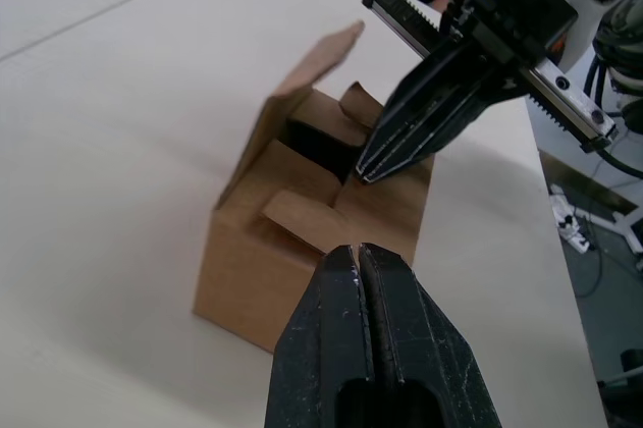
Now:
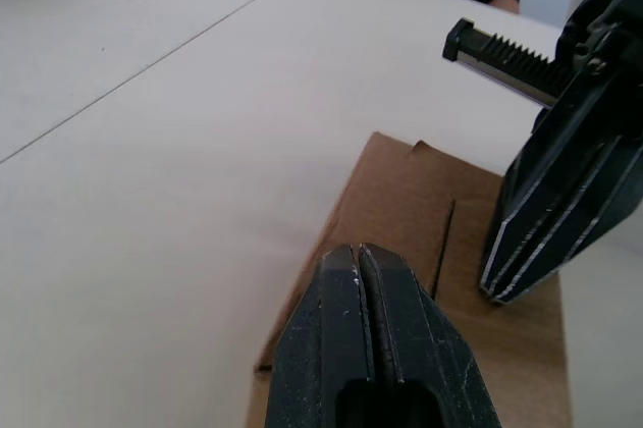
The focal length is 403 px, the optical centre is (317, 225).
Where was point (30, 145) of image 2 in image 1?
out of view
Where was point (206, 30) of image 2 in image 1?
out of view
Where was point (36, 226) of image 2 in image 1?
out of view
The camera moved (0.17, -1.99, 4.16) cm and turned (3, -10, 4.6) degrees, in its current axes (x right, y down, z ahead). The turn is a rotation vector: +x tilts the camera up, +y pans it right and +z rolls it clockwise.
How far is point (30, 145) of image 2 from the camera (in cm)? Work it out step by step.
Match in image 1: out of view, so can't triangulate
Depth by eye ≈ 21.8 cm
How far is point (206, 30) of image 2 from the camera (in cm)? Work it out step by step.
Match in image 1: out of view, so can't triangulate
Depth by eye ≈ 35.3 cm
